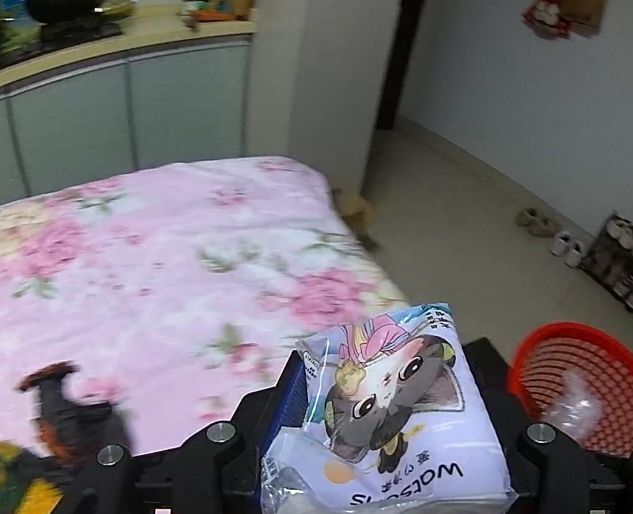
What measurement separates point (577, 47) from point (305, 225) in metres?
1.841

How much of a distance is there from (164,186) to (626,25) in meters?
1.943

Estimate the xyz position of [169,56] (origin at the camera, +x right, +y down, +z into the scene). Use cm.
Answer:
(-43.9, -56.4, 92.5)

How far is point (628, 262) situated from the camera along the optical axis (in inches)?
50.93

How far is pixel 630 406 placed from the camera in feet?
0.981

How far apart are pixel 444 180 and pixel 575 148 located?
74.5 cm

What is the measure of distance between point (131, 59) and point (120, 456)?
110.0 cm

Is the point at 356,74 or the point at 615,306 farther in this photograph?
the point at 615,306

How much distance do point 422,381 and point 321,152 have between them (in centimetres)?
111.2

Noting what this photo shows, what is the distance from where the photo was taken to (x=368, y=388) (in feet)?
0.294

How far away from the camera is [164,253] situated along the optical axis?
34.7 cm

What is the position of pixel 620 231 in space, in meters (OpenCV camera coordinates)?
(1.330, -0.126, 1.295)

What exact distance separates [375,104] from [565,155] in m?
1.190

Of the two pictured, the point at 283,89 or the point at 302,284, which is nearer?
the point at 302,284

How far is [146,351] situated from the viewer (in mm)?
267

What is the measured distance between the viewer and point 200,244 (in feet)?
1.182

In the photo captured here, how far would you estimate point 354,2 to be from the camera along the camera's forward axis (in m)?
0.845

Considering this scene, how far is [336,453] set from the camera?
0.079m

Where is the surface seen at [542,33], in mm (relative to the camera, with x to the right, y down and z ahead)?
(1093, -1167, 1440)

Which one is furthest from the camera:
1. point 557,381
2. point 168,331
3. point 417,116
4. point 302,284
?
point 417,116

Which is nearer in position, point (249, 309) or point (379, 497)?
point (379, 497)

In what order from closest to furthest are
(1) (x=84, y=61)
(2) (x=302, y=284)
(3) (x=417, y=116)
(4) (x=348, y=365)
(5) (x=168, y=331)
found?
(4) (x=348, y=365) < (5) (x=168, y=331) < (2) (x=302, y=284) < (1) (x=84, y=61) < (3) (x=417, y=116)

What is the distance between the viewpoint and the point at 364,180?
1.871 meters
